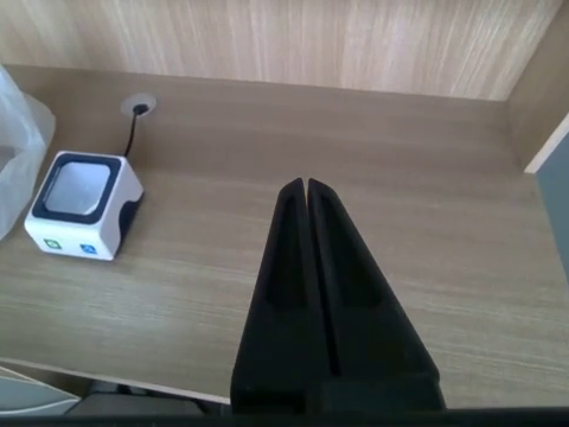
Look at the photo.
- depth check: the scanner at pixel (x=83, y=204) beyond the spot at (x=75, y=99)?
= no
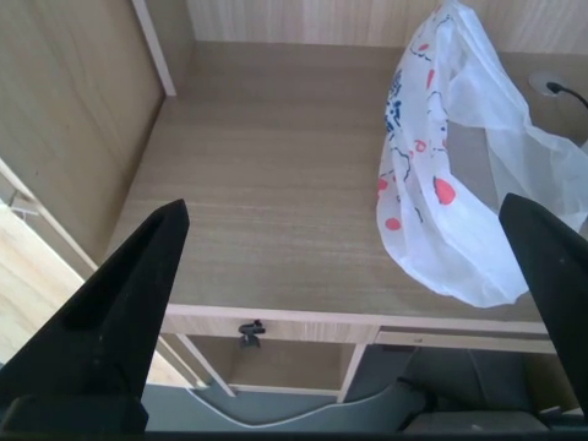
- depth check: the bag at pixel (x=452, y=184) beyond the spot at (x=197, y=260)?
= no
